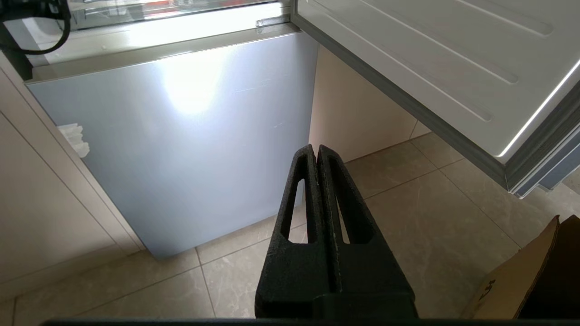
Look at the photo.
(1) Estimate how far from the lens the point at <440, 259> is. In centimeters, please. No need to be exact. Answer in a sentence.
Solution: In this image, the depth of the point at <440, 259> is roughly 115 cm.
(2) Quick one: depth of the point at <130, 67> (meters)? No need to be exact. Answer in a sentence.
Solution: From where the picture was taken, the point at <130, 67> is about 0.58 m away.
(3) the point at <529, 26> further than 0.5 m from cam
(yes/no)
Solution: No
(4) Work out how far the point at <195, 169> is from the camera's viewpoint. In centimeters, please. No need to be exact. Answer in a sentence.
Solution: The range from the camera to the point at <195, 169> is 85 cm.
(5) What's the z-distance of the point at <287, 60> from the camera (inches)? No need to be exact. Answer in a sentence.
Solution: The z-distance from the camera to the point at <287, 60> is 29 in.
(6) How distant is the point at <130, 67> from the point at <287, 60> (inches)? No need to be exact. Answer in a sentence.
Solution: In the real scene, the point at <287, 60> and the point at <130, 67> are separated by 14 in, point to point.
